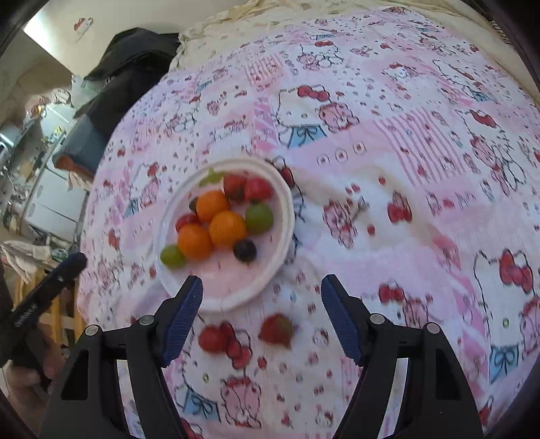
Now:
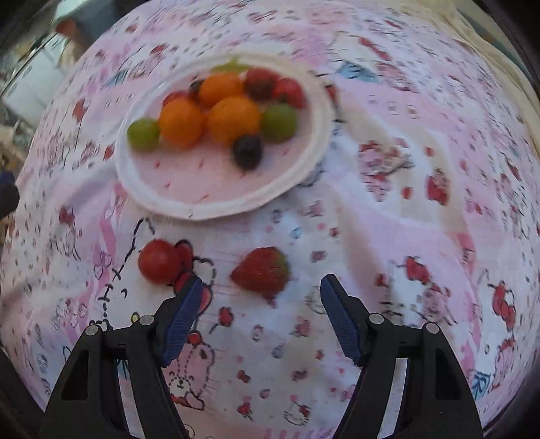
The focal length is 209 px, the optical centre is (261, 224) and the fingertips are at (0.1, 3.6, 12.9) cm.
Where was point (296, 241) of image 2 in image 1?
[294, 302]
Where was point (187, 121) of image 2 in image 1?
[198, 244]
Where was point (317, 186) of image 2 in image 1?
[297, 261]
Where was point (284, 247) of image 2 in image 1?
[287, 309]
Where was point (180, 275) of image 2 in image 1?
[228, 343]
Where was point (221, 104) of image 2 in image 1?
[215, 222]
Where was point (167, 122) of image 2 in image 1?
[186, 248]
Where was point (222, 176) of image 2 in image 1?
[235, 271]
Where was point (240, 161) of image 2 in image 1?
[242, 259]
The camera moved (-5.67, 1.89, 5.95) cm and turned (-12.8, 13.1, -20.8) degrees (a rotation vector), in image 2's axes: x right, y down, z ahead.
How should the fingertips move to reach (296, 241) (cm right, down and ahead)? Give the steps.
Same point in image 1: (294, 302)
Lens distortion: small
Corrected for the turn = (294, 302) rotated by (12.8, -13.1, 20.8) degrees = (226, 251)
Shift in x = 226 - 296 = -70 px
Pixels from centre = 226 - 261 = -35 px
Depth = (focal length * move right - pixels from centre * move ahead) / shift = (209 * (-5.67) - (-35) * 5.95) / (-70) = (-1185.03 - (-208.25)) / (-70) = -976.78 / (-70) = 14.0 cm
Right of the camera = (x - centre x) * depth / focal length = (296 - 261) * 14.0 / 209 = 2.3 cm
Down from the camera = (y - centre y) * depth / focal length = (241 - 224) * 14.0 / 209 = 1.1 cm
From the fingertips = (right, down, depth) - fingertips = (2.3, 1.1, 14.0) - (0.1, 3.6, 12.9) = (2.2, -2.5, 1.1) cm
Between the fingers? no
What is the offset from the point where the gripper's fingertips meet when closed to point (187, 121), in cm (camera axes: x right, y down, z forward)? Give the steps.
Same point in image 1: (198, 244)
Lens distortion: too large to triangulate
Depth by eye ~ 14.3 cm
Right of the camera ~ -5.9 cm
Down from the camera ~ -8.1 cm
From the fingertips = (right, down, depth) - fingertips = (-5.9, -8.1, 14.3) - (0.1, 3.6, 12.9) = (-6.0, -11.7, 1.4) cm
Between the fingers? no
